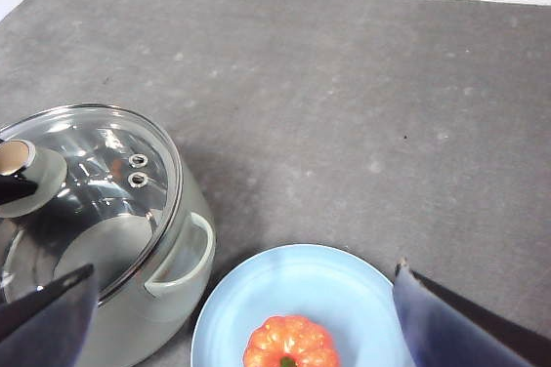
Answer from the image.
**Question:** Which half of the picture (right or left) would you mask so that the knob disappears?
(a) left
(b) right
**Answer:** (a) left

**Question:** Sliding the knob straight sideways out of the frame, which way is the longer trip, right or left?
(a) right
(b) left
**Answer:** (a) right

